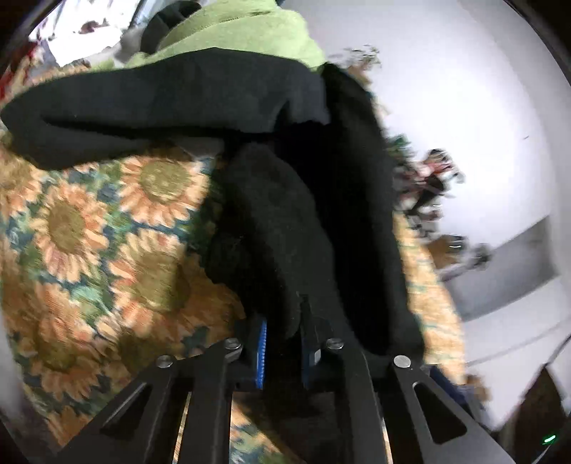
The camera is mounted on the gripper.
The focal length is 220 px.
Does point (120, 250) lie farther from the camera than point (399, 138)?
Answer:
no
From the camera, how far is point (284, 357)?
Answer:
108 mm
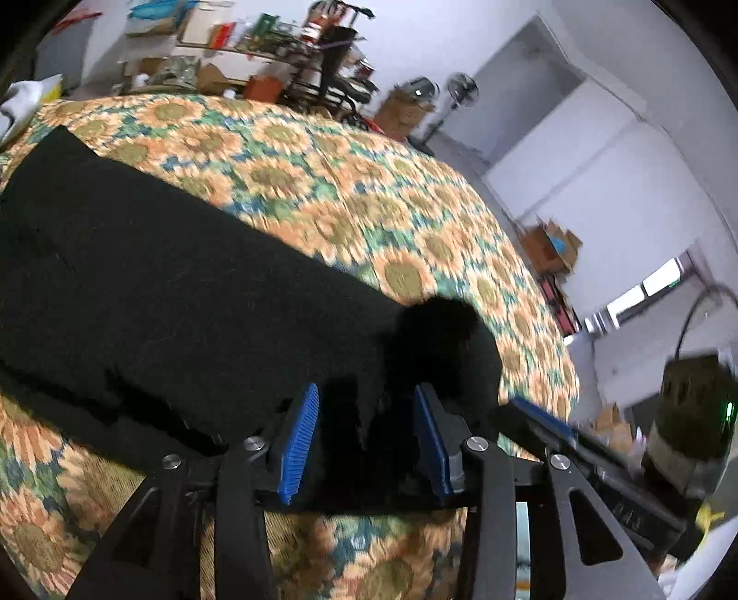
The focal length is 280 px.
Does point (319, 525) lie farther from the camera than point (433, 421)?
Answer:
yes
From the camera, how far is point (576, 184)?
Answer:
2216 mm
